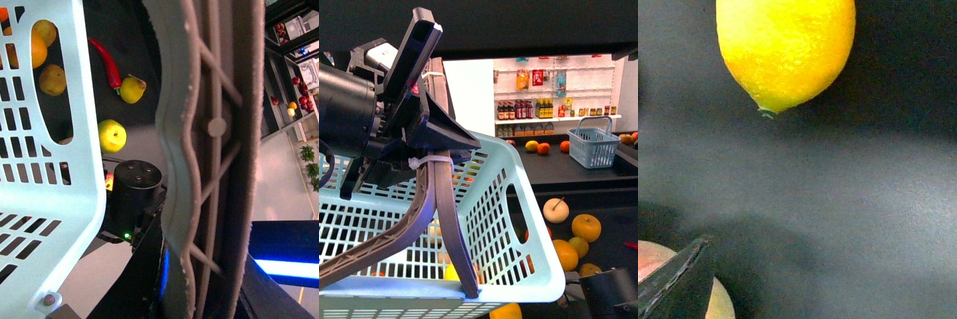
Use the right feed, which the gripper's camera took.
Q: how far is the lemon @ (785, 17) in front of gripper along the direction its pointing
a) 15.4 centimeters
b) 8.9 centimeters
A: b) 8.9 centimeters
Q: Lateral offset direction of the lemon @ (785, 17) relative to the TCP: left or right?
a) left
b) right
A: a) left
